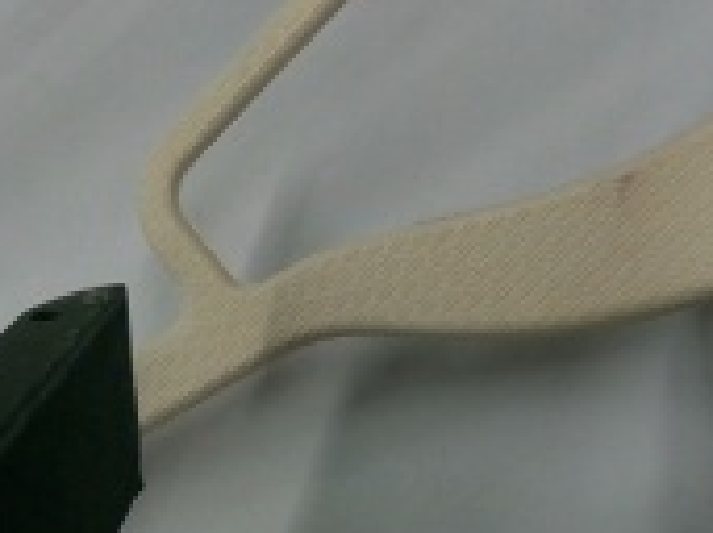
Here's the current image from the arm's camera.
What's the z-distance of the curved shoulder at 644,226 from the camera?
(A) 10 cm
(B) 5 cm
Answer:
A
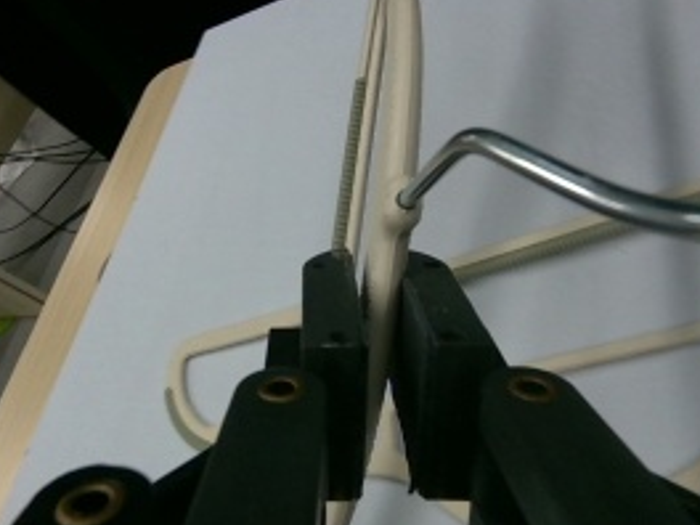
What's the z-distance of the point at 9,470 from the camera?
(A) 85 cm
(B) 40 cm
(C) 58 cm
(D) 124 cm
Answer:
B
